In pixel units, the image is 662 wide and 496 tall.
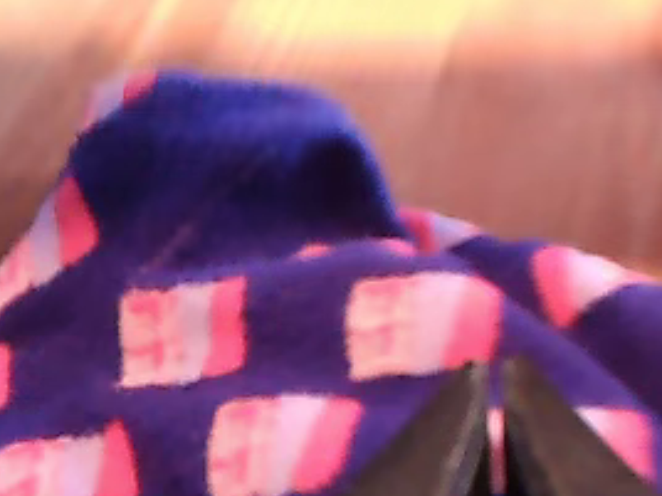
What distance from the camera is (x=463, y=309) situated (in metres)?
0.15

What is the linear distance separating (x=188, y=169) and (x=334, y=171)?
0.073 feet

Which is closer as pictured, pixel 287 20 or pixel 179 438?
pixel 179 438

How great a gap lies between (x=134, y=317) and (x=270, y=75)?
7.4cm

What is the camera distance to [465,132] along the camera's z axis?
21.9 centimetres

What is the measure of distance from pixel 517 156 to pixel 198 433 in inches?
3.52

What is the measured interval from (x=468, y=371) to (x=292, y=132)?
6.2cm

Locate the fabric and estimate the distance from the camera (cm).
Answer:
(245, 373), 16.3 cm

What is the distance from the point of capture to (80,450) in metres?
0.17

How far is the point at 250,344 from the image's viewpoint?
16.4 cm

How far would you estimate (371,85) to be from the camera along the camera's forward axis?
22.6 centimetres

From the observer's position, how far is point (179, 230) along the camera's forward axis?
177 mm

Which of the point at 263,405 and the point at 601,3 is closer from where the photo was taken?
the point at 263,405

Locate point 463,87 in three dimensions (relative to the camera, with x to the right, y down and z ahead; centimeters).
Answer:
(2.7, -3.3, 22.4)

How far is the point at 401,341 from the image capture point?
153 millimetres

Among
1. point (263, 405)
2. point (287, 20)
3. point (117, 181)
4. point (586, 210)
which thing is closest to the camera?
point (263, 405)

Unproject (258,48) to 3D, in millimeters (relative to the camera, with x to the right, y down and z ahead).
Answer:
(-15, -42, 233)

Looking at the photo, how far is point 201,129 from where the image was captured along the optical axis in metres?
0.18
